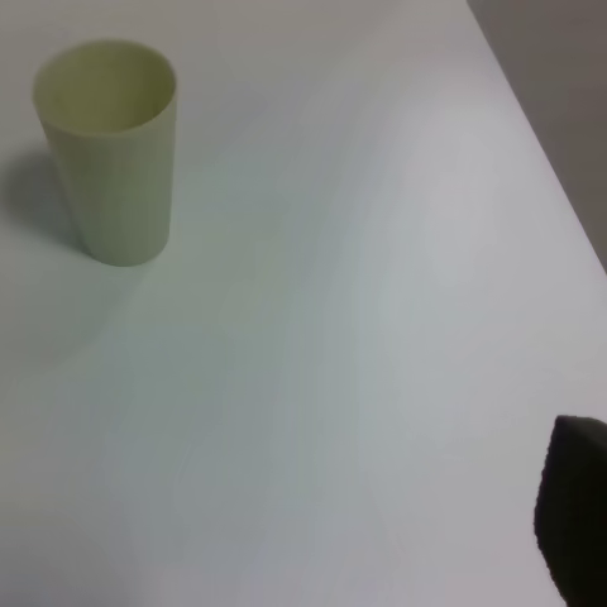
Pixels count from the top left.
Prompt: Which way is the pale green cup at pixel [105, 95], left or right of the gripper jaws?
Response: left

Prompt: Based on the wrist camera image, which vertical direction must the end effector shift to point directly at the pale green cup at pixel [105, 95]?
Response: up

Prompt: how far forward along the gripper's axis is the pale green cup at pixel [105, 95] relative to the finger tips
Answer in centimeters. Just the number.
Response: 32.6

